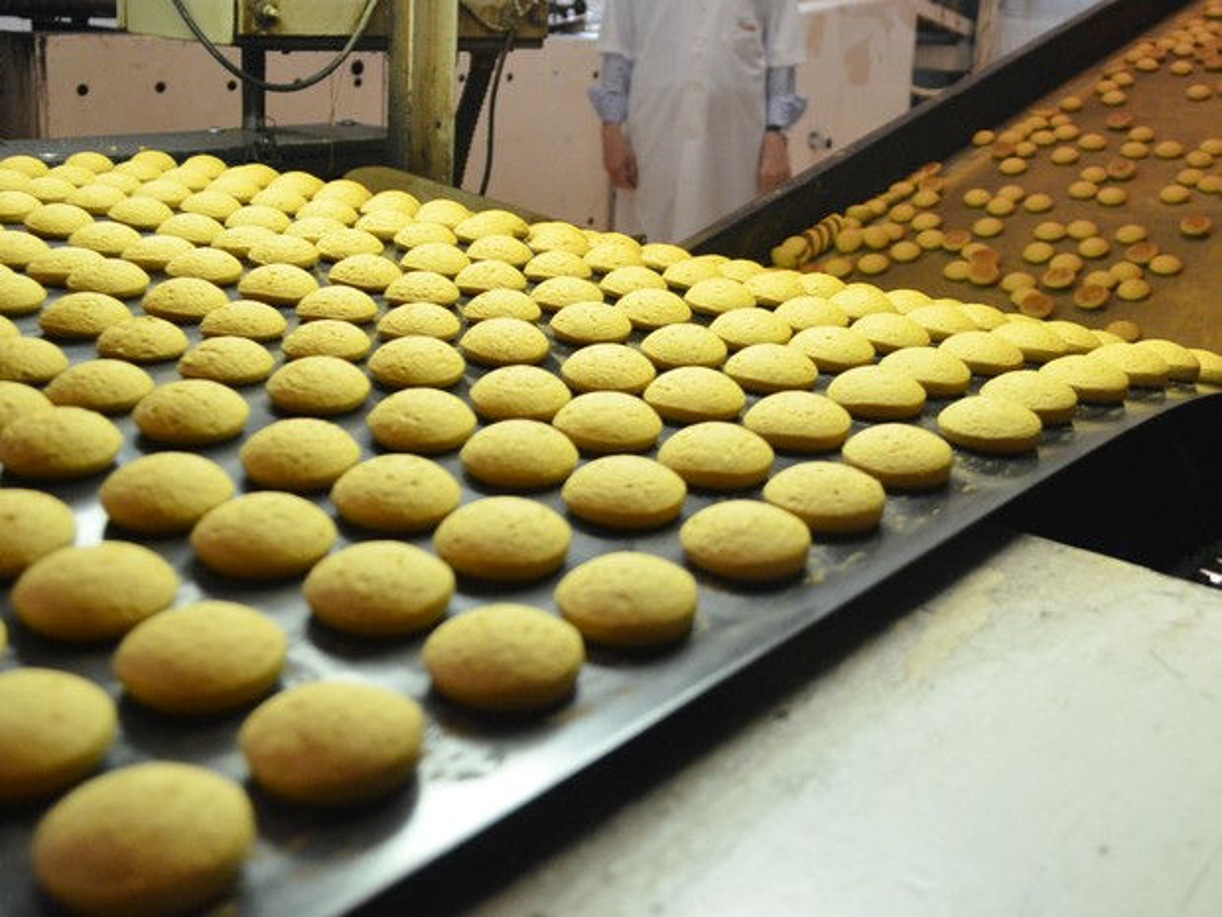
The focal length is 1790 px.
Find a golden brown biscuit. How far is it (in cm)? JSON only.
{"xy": [334, 742], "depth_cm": 53.1}
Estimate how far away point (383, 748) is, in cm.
53.2
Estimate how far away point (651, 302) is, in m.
0.790
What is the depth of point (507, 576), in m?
0.600
